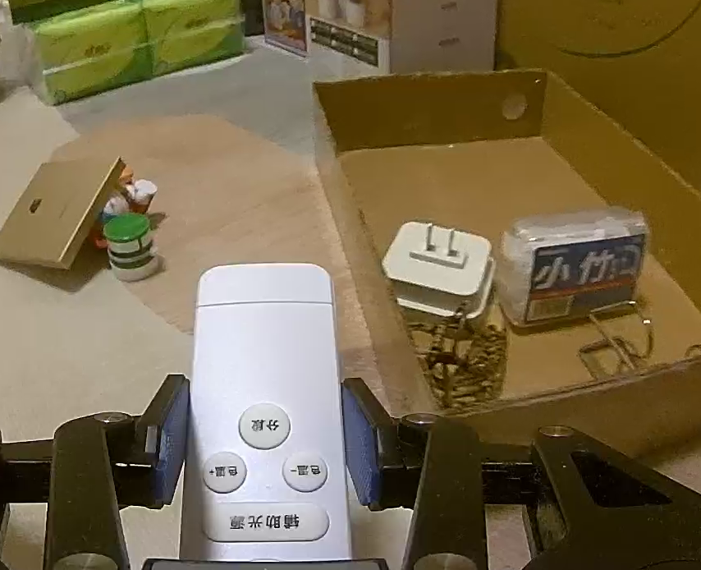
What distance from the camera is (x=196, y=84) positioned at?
65.8cm

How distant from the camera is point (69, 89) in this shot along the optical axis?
2.036ft

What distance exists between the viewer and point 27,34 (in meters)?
0.600

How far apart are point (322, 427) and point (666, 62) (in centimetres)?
43.3

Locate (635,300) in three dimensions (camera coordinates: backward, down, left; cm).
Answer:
(-35.4, 1.2, -17.9)

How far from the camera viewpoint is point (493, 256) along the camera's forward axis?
0.392 meters

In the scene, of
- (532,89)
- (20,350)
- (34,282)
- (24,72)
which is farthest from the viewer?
(24,72)

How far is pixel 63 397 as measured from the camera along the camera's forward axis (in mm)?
292

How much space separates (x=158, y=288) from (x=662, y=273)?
0.329 metres

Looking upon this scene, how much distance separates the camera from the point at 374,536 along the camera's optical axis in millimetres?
224

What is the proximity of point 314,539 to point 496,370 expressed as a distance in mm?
212

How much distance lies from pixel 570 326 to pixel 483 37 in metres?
0.316

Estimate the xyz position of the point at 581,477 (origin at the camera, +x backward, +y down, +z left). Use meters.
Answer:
(-0.085, 0.029, -0.036)

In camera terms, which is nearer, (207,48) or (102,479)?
(102,479)

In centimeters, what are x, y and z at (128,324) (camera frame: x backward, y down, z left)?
(-33.9, 2.4, 12.8)

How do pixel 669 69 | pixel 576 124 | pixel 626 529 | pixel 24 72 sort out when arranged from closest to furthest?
1. pixel 626 529
2. pixel 669 69
3. pixel 576 124
4. pixel 24 72

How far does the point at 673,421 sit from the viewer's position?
0.250 metres

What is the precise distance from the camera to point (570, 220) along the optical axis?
0.324m

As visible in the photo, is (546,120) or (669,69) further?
(546,120)

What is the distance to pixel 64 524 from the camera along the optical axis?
2.46 inches

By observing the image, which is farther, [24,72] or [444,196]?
[24,72]

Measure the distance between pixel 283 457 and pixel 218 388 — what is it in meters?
0.022

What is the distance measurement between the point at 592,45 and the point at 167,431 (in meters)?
0.486
